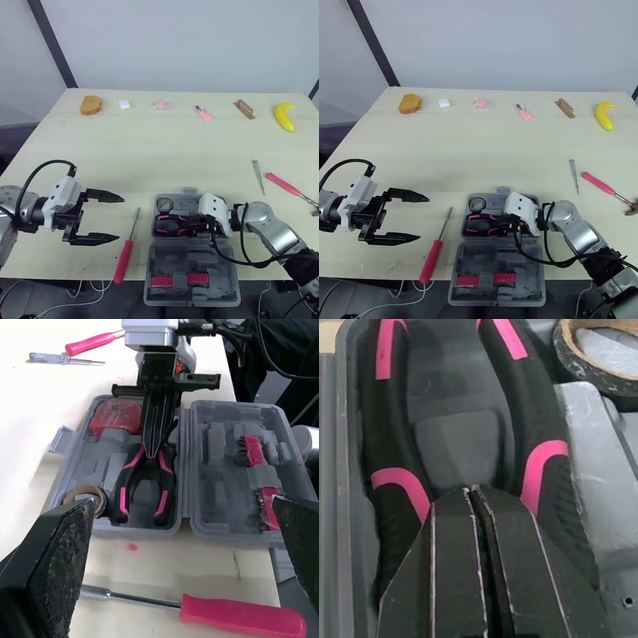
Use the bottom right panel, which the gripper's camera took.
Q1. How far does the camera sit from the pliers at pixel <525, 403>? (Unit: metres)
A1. 0.121 metres

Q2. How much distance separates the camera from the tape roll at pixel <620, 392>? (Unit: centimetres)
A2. 13.1 centimetres

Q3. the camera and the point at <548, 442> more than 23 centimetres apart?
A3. No

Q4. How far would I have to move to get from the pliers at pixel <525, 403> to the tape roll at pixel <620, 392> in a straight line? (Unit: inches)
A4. 1.2 inches

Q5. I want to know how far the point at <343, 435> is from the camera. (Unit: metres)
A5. 0.118 metres

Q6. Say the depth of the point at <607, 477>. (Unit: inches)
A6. 4.7 inches

